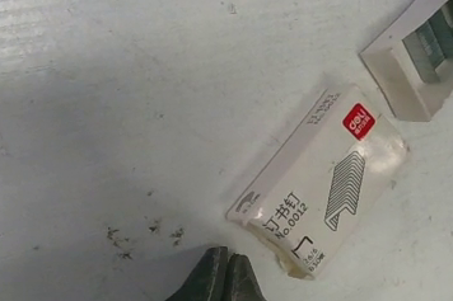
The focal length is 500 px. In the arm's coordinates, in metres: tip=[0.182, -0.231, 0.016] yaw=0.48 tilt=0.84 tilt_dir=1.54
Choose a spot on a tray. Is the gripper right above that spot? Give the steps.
Tray: pixel (401, 85)
Spot straight below the gripper: (221, 260)
Error right in the picture ≈ 0.059 m
Error up in the picture ≈ 0.054 m
Picture right, in the arm's axes = (cos(yaw), sin(yaw)) = (cos(0.48), sin(0.48)) = (0.887, 0.462)
Picture up, in the arm's axes = (-sin(yaw), cos(yaw)) = (-0.462, 0.887)
Move = error right * picture right + error up * picture up = 0.059 * (0.887, 0.462) + 0.054 * (-0.462, 0.887) = (0.027, 0.075) m
Goal = tip + move = (0.182, -0.231) + (0.027, 0.075) = (0.209, -0.156) m
Length of the move = sqrt(0.027^2 + 0.075^2) = 0.080 m
Lined up (within 0.02 m)? 0.080 >= 0.02, so no
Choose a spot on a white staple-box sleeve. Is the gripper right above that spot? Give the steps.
White staple-box sleeve: pixel (322, 183)
Spot straight below the gripper: (221, 260)
Error right in the picture ≈ 0.023 m
Error up in the picture ≈ 0.025 m
Picture right, in the arm's axes = (cos(yaw), sin(yaw)) = (cos(0.48), sin(0.48)) = (0.887, 0.462)
Picture up, in the arm's axes = (-sin(yaw), cos(yaw)) = (-0.462, 0.887)
Move = error right * picture right + error up * picture up = 0.023 * (0.887, 0.462) + 0.025 * (-0.462, 0.887) = (0.009, 0.033) m
Goal = tip + move = (0.182, -0.231) + (0.009, 0.033) = (0.191, -0.198) m
Length of the move = sqrt(0.009^2 + 0.033^2) = 0.034 m
Lined up (within 0.02 m)? 0.034 >= 0.02, so no
